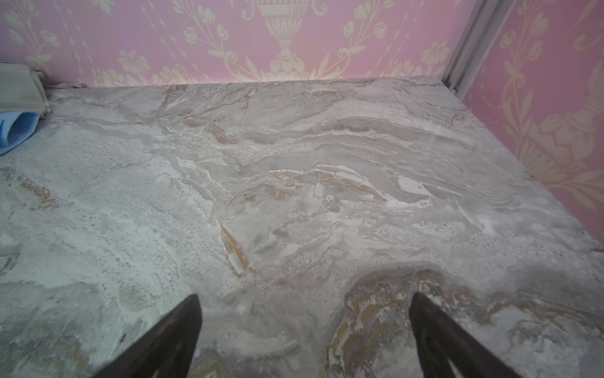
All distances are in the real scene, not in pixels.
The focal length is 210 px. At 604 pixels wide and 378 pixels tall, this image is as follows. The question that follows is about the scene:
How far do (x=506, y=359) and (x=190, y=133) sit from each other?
0.365m

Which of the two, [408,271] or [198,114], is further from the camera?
[198,114]

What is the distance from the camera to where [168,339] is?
70 millimetres

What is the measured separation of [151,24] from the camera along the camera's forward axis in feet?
1.131

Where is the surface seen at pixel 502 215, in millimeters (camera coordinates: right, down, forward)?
(190, 28, 201)

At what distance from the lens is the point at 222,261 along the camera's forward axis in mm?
177

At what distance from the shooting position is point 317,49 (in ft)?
1.246

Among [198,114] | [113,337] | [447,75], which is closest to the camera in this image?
[113,337]

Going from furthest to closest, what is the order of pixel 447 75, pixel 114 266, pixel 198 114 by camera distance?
pixel 447 75
pixel 198 114
pixel 114 266

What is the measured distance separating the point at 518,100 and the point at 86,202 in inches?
22.25

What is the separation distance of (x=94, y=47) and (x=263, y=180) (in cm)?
40.6

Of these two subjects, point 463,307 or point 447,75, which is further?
point 447,75

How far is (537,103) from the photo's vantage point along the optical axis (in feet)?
0.943

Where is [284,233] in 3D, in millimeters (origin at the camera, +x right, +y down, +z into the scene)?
(-17, 42, 193)

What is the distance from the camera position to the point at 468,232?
191mm

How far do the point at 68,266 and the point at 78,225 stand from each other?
0.134 ft

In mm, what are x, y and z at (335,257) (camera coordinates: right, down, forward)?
(27, 58, 178)

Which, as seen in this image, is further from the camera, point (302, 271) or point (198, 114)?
point (198, 114)

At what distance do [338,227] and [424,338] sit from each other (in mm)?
117

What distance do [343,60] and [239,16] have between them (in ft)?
0.625

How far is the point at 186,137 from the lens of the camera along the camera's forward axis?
0.933 feet

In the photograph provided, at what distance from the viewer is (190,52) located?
1.231 feet

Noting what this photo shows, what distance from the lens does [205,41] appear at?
364mm
